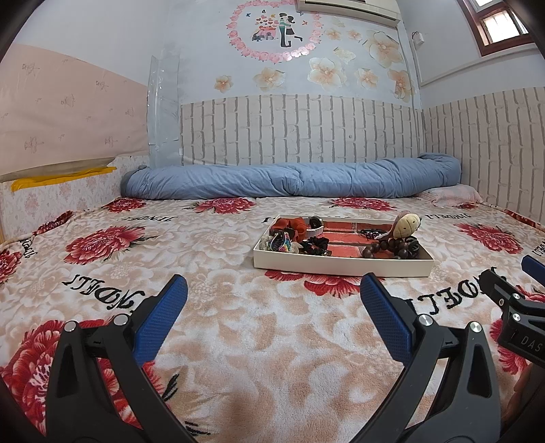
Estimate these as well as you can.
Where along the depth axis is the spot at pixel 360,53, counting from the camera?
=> 111.5 cm
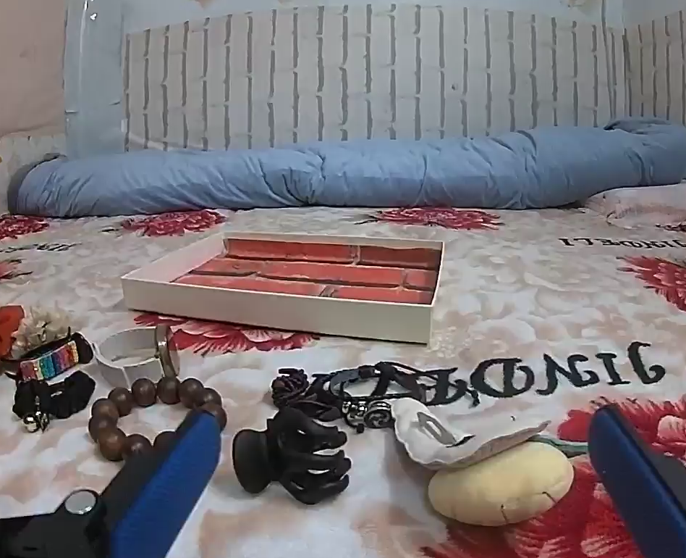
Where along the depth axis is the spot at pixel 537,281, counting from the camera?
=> 49.0 cm
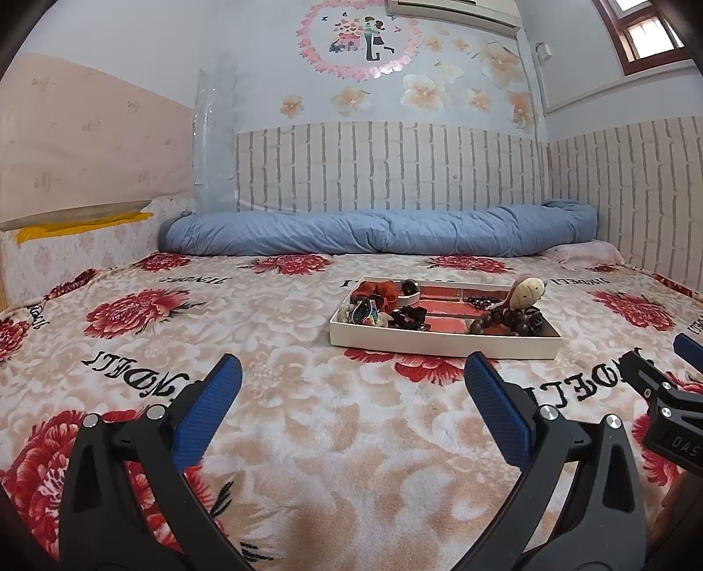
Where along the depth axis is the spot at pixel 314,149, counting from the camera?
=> 129.9 cm
